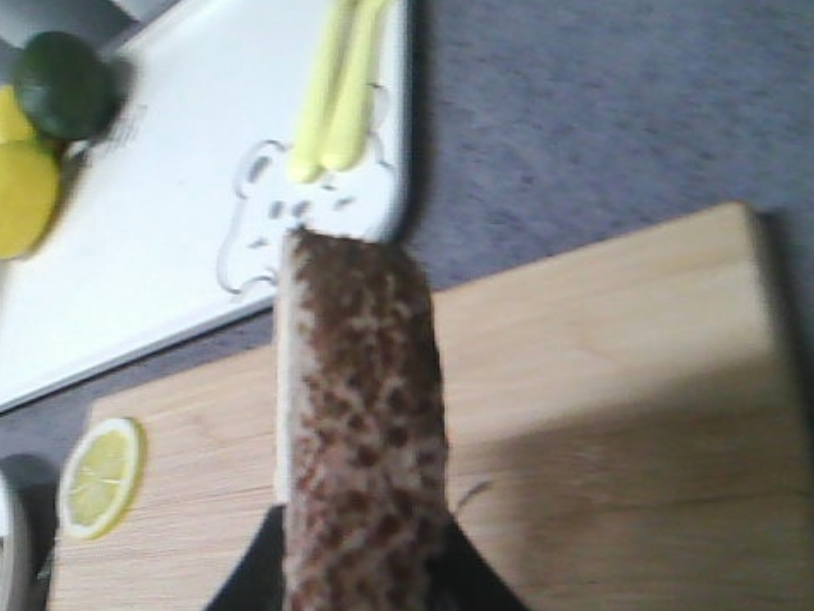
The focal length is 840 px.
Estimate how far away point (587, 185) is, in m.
0.302
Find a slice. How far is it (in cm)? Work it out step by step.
Location: (100, 480)
Edges: (80, 537), (120, 417)
Size in the image = sqrt((120 - 80)^2 + (537 - 417)^2) = 126 px
Real size ≈ 5.7 cm
Depth = focal length * real size / size in the image = 840 * 5.7 / 126 = 38.0 cm
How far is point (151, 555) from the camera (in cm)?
35.1
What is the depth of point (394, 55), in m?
0.405
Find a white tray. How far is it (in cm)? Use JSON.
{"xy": [159, 249], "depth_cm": 48.5}
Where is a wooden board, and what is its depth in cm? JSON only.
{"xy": [623, 408], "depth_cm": 23.8}
